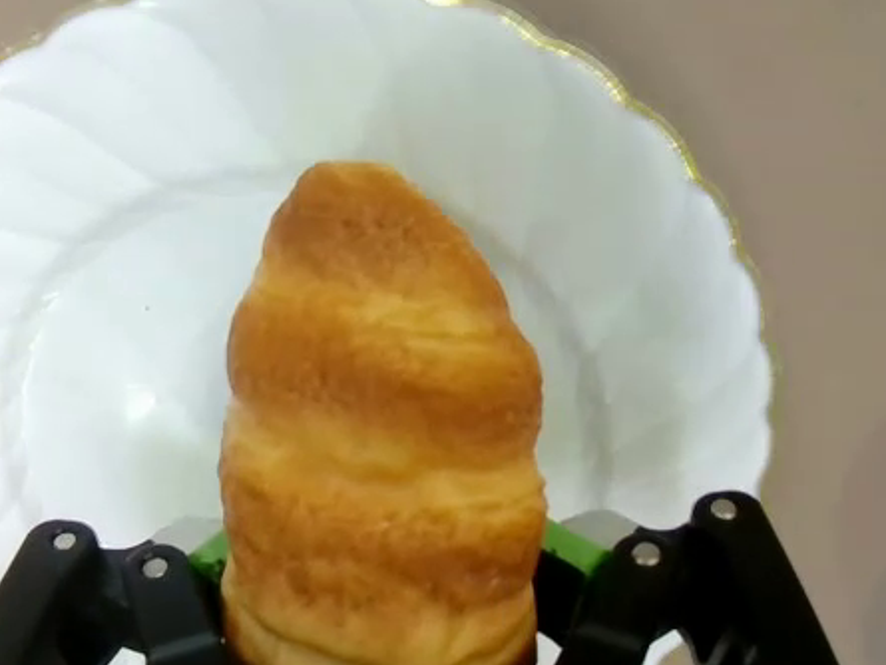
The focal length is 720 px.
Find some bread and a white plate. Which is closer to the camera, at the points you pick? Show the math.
Bread: pixel (385, 437), depth ≈ 9.2 cm
White plate: pixel (68, 305), depth ≈ 15.3 cm
Depths: 9.2 < 15.3
Closer to the camera: bread
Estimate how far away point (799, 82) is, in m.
0.133
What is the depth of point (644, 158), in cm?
12.7
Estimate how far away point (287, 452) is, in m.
0.094
